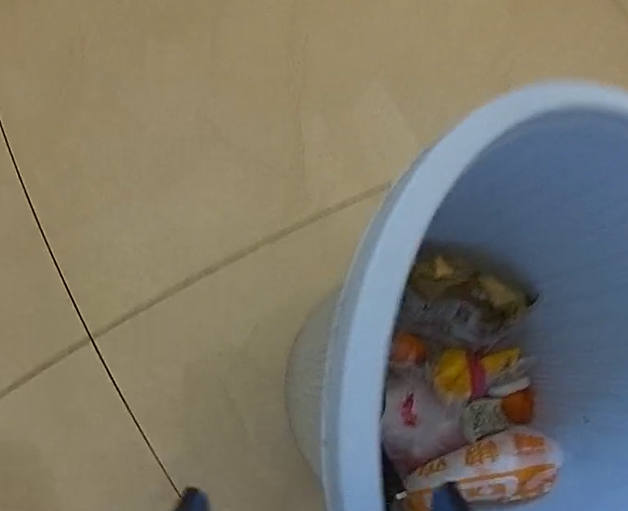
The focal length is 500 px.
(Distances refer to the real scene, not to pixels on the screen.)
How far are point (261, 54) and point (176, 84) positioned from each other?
0.264ft

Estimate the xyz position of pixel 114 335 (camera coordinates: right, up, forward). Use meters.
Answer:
(-0.148, -0.054, 0.344)

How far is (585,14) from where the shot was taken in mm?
556

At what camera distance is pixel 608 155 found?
19.6 centimetres

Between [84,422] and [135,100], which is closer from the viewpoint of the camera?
[84,422]

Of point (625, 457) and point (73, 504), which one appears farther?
point (73, 504)

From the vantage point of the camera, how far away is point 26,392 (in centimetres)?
31.9

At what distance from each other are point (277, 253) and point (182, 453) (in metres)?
0.166

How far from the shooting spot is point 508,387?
33.1 cm

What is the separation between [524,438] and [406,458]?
0.086 meters

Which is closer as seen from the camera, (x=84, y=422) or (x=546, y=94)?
(x=546, y=94)

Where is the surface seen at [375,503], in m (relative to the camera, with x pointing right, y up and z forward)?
(0.014, -0.053, 0.098)

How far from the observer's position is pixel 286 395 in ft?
1.173

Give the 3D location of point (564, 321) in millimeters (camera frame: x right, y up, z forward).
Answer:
(170, -38, 307)

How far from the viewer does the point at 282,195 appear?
1.305 ft

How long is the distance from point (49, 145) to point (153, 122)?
3.52 inches

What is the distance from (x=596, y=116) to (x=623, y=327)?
0.156m

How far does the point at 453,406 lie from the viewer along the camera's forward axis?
0.327m

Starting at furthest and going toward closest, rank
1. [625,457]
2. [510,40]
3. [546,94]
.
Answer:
[510,40] > [625,457] > [546,94]

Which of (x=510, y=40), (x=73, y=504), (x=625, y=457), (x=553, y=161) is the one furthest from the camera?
(x=510, y=40)

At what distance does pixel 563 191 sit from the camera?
23.8cm

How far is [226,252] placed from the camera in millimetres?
377

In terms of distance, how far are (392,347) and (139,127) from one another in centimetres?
26.7
